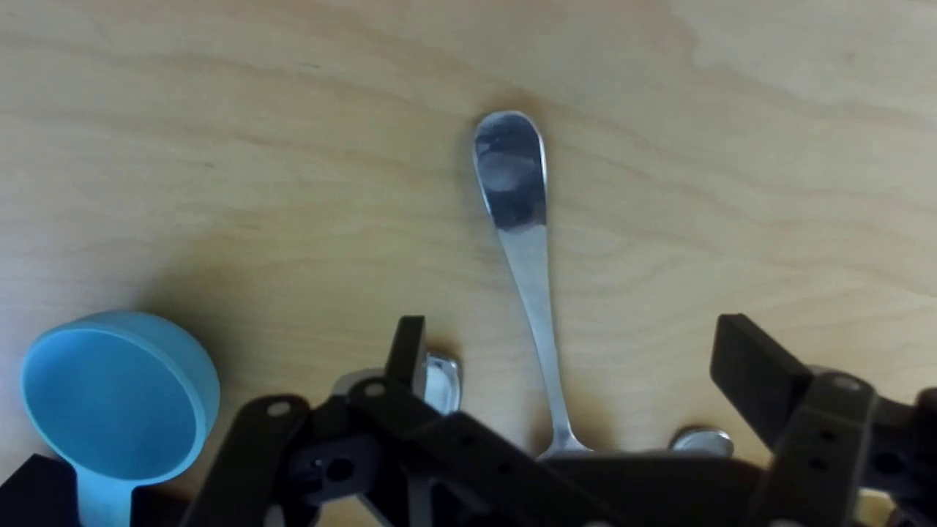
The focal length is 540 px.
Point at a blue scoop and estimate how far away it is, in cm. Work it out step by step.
Location: (117, 394)
Edges: (50, 448), (213, 365)
Apparent size = √((213 − 50)² + (448 − 365)²) = 183 px
Actual size ≈ 7.2 cm
Distance = focal length × actual size ÷ apparent size = 540 × 7.2 ÷ 183 = 21.2 cm
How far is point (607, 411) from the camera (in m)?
0.227
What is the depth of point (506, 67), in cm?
17.7
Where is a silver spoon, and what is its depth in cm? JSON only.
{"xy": [531, 270], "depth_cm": 20.5}
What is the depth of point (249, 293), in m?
0.220
